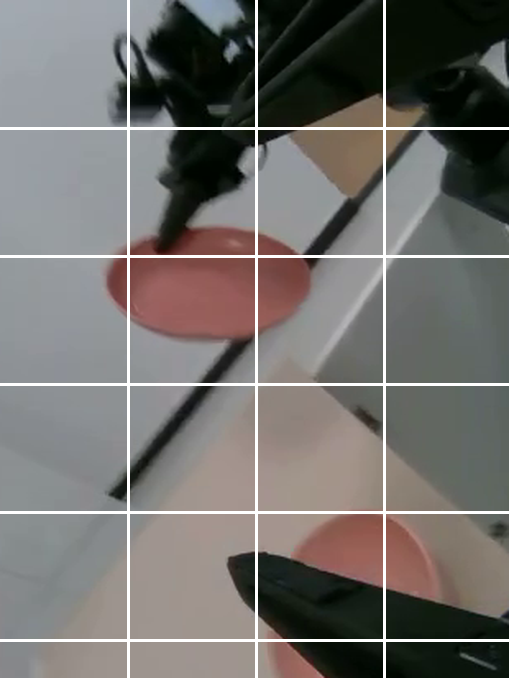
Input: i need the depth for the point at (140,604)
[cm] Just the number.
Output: 68.0
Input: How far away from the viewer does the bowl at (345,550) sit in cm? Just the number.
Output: 43.3
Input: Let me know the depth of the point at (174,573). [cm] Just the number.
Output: 66.1
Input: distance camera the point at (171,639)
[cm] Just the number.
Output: 59.5
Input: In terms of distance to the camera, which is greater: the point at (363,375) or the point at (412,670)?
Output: point at (363,375)
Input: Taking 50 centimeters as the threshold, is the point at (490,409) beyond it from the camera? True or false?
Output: true
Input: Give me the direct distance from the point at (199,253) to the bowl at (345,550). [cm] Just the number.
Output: 31.0
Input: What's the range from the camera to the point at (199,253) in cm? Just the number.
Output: 54.5
